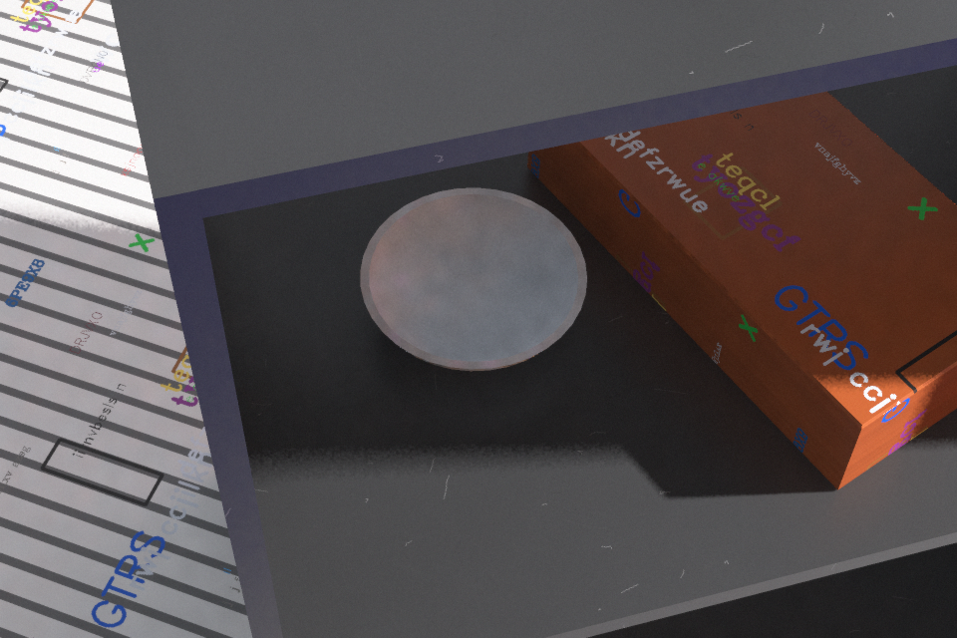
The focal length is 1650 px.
The range from the camera to pixel x=749, y=413 is 55.2 cm.
The range from the camera to the bowl at x=474, y=278 is 57.8 cm.
distance from pixel x=179, y=621 to the bowl at x=474, y=278 is roughly 28.2 cm
Pixel x=203, y=481 has a depth from the camera of 81.3 cm.
Along the camera's viewing axis, pixel x=515, y=225 is 58.0 cm out.
Relative to the camera, pixel x=179, y=621 sits at a depth of 76.9 cm.
The camera's distance to pixel x=675, y=201 comes out to 55.4 cm.
Between pixel x=713, y=613 and pixel x=918, y=90, the one that comes first in depth is pixel x=918, y=90.
